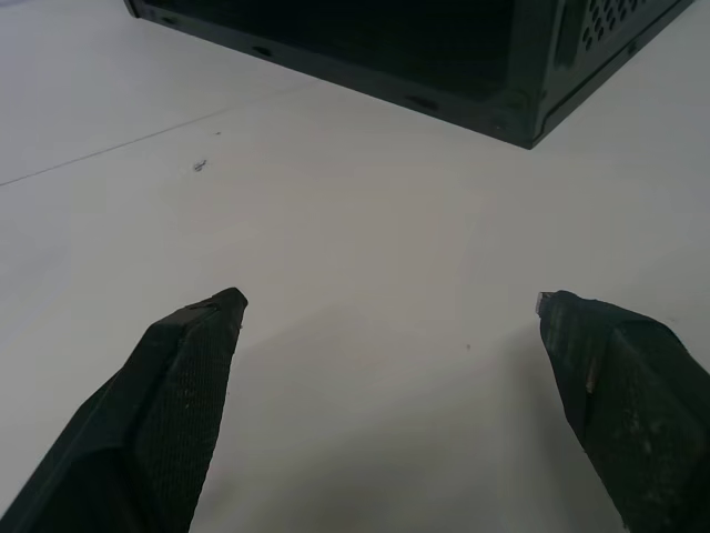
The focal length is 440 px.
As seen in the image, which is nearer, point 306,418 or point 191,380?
point 191,380

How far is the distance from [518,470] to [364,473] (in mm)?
34

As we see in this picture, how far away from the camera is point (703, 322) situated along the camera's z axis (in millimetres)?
113

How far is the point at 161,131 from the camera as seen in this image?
232 millimetres

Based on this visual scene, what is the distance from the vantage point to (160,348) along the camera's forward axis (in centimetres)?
7.0

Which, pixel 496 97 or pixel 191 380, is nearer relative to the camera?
pixel 191 380

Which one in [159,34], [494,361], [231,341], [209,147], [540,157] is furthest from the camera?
[159,34]

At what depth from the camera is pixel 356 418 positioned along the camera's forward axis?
10.9 centimetres

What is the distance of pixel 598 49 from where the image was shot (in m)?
0.181

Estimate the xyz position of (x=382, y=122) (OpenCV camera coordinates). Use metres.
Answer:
(0.014, -0.070, 0.209)

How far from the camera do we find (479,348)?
0.388 ft

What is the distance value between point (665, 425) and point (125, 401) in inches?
2.97

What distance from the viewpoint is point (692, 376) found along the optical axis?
6.1 cm

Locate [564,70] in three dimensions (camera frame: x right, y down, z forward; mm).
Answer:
(83, -78, 169)

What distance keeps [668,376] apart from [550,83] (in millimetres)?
140

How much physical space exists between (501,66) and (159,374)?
0.543 ft

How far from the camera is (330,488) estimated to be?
0.094 m

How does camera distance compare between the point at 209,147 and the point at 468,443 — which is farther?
the point at 209,147

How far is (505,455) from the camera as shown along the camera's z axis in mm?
96

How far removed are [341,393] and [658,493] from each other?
0.071 meters

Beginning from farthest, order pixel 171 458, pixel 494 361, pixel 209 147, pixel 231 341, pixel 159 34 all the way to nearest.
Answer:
pixel 159 34 → pixel 209 147 → pixel 494 361 → pixel 231 341 → pixel 171 458

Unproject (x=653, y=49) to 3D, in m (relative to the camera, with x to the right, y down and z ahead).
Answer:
(0.152, -0.111, 0.217)

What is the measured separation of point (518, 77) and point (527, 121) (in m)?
0.018
